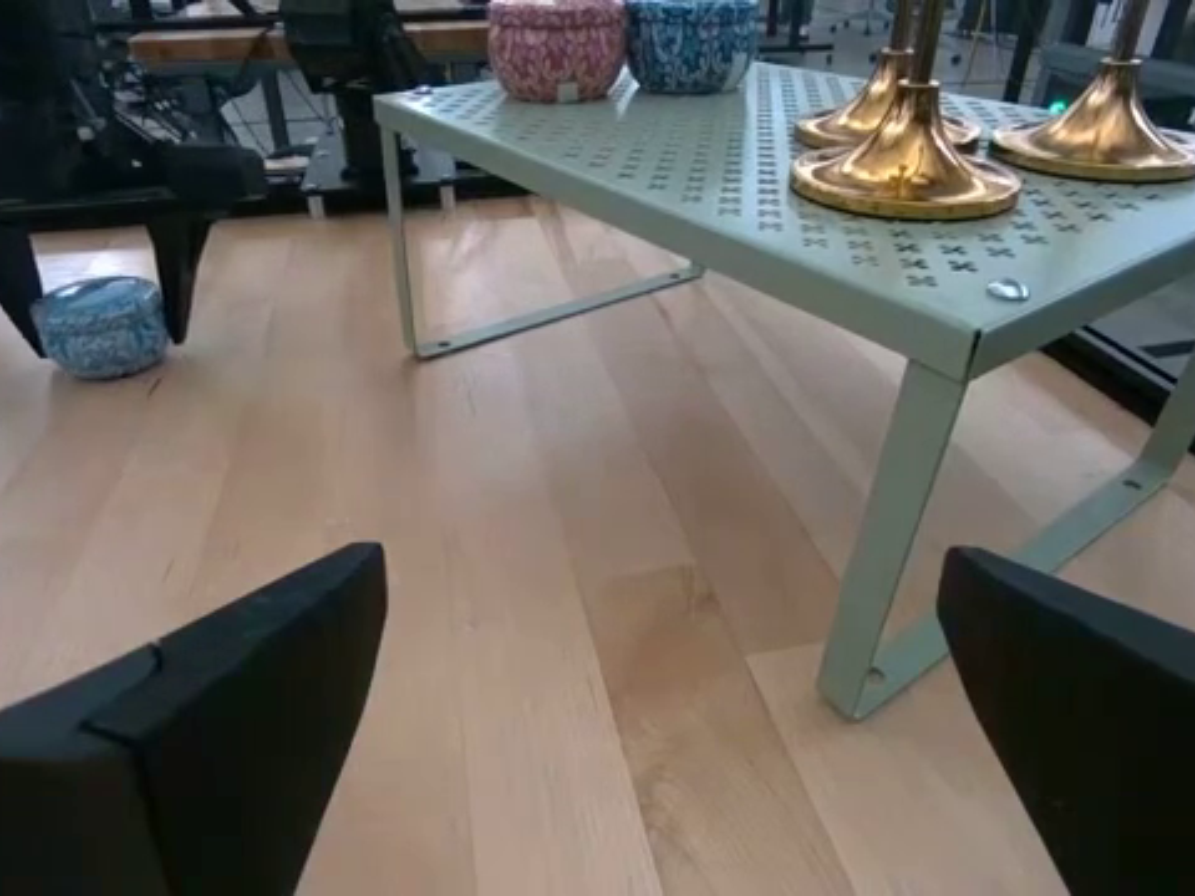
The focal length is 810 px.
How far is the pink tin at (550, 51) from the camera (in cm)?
36.3
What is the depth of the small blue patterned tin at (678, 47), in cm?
37.0
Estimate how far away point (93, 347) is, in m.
0.418
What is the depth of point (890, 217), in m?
0.227
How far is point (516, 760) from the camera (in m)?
0.237
